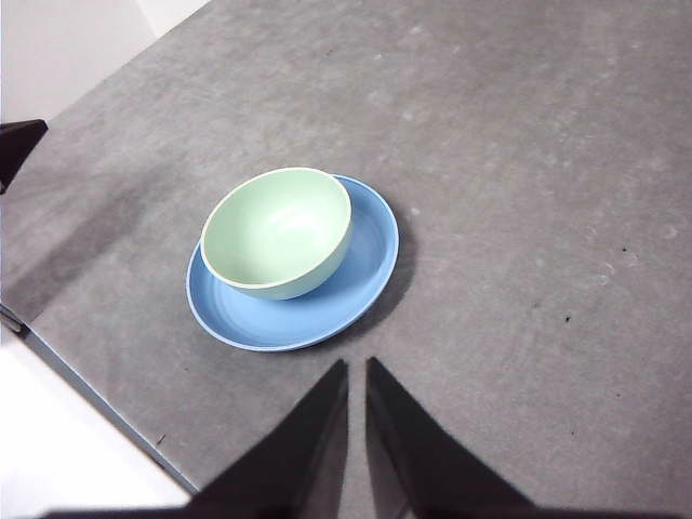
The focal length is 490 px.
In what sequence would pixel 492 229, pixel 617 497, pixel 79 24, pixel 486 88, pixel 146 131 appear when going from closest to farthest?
pixel 617 497 → pixel 492 229 → pixel 486 88 → pixel 146 131 → pixel 79 24

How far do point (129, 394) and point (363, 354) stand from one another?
206 mm

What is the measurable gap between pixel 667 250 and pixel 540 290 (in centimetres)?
10.4

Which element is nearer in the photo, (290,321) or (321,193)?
(290,321)

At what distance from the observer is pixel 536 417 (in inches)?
13.15

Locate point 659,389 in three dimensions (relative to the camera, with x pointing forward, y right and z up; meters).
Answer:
(0.328, 0.204, -0.088)

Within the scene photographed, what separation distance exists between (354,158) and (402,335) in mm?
227

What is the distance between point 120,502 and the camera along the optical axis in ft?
1.196

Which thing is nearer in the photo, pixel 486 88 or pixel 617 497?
pixel 617 497

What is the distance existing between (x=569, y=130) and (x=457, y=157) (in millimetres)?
111

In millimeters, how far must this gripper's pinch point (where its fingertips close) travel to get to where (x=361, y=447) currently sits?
247

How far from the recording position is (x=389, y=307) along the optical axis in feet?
1.346

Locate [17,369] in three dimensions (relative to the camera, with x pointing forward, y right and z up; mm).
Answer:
(464, -320, -106)

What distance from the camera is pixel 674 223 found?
0.399m

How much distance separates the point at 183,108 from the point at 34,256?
268 mm

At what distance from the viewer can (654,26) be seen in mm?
553

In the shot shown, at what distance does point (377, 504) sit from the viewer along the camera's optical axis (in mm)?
101

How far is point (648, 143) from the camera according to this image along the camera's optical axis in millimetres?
454

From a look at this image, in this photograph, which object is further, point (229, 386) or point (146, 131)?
point (146, 131)

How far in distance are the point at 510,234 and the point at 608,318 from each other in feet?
0.345

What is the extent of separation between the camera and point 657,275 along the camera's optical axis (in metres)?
0.376

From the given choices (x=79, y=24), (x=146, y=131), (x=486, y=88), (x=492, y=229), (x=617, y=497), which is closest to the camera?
(x=617, y=497)

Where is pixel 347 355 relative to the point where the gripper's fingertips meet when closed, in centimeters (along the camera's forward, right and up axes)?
(27.0, -0.7, -4.9)

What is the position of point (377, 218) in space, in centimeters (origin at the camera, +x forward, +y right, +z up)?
(44.8, 2.1, 3.6)

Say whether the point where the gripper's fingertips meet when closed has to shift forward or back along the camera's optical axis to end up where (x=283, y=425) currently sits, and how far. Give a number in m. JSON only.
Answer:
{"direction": "back", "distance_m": 0.034}

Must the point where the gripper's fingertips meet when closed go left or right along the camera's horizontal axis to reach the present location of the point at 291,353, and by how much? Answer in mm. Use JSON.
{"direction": "left", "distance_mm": 54}

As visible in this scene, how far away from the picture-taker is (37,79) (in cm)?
125.4
